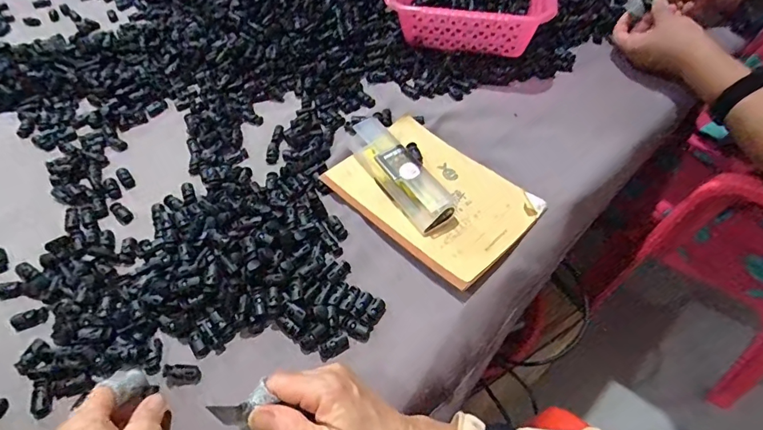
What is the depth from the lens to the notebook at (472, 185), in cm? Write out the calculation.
Opposite edges: (352, 154), (493, 265)
True size parallel to the image plane: about 19.9 cm
Apparent size = sqrt((493 - 352)^2 + (265 - 154)^2) = 179 px
Focal length: about 440 px
Distance from the camera = focal length * true size / apparent size = 440 * 19.9 / 179 = 48.9 cm
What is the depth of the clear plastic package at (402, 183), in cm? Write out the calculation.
Opposite edges: (353, 124), (444, 222)
True size parallel to the image plane: about 14.7 cm
Apparent size = sqrt((444 - 353)^2 + (222 - 124)^2) = 134 px
Distance from the camera = focal length * true size / apparent size = 440 * 14.7 / 134 = 48.3 cm
